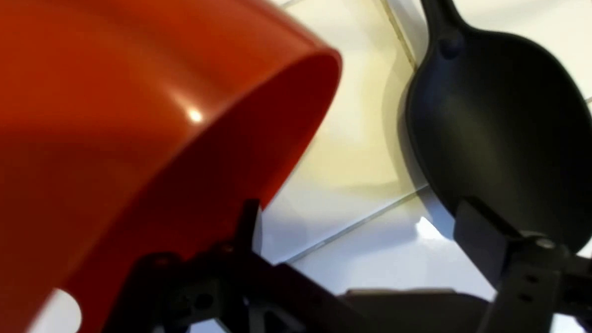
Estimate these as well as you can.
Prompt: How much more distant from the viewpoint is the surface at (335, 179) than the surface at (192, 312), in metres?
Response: Around 0.066 m.

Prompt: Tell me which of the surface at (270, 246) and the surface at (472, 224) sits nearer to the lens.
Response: The surface at (472, 224).

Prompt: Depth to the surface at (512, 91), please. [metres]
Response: Around 0.164 m.

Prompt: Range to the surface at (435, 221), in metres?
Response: Around 0.185 m.

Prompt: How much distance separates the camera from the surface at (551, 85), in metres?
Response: Around 0.161 m.

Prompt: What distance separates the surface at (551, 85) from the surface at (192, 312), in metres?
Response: Around 0.172 m.

